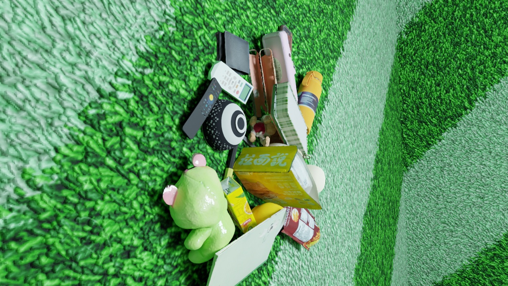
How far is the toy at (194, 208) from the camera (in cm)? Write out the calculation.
Opposite edges: (193, 155), (230, 241)
Real size ~ 19.0 cm
Size in pixels = sqrt((230 - 193)**2 + (241 - 155)**2) = 94 px
Focal length ~ 360 px
Depth = focal length * real size / size in pixels = 360 * 19.0 / 94 = 72.8 cm
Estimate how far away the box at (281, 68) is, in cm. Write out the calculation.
Opposite edges: (282, 30), (296, 100)
Real size ~ 20.1 cm
Size in pixels = sqrt((296 - 282)**2 + (100 - 30)**2) = 71 px
Depth = focal length * real size / size in pixels = 360 * 20.1 / 71 = 101.9 cm
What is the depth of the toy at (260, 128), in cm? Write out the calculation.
Opposite edges: (266, 114), (266, 146)
Real size ~ 8.4 cm
Size in pixels = 146 - 114 = 32 px
Depth = focal length * real size / size in pixels = 360 * 8.4 / 32 = 94.5 cm
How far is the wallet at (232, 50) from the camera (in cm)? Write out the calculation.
Opposite edges: (217, 32), (248, 74)
Real size ~ 13.0 cm
Size in pixels = sqrt((248 - 217)**2 + (74 - 32)**2) = 52 px
Depth = focal length * real size / size in pixels = 360 * 13.0 / 52 = 90.0 cm
